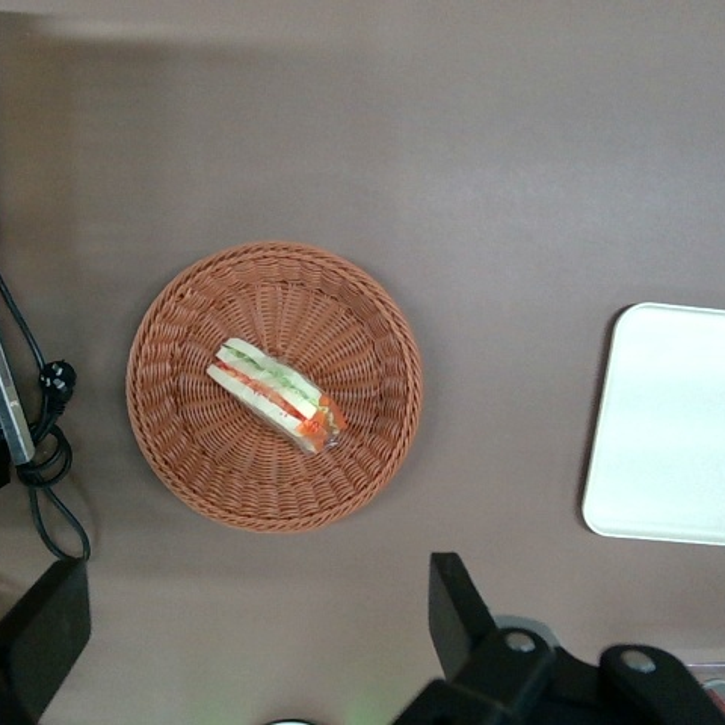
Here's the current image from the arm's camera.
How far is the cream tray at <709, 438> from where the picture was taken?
About 64.9 cm.

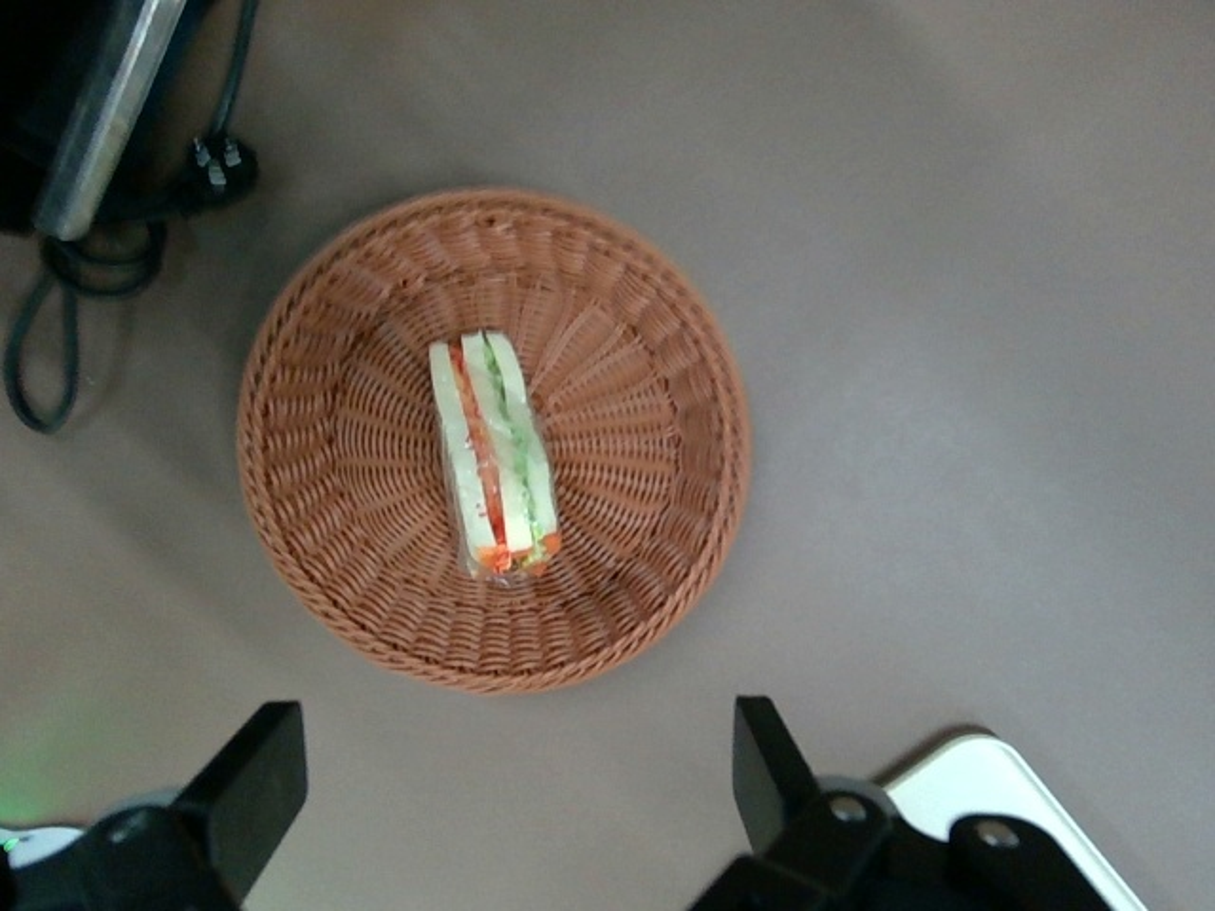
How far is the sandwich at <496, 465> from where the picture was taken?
About 40.6 cm.

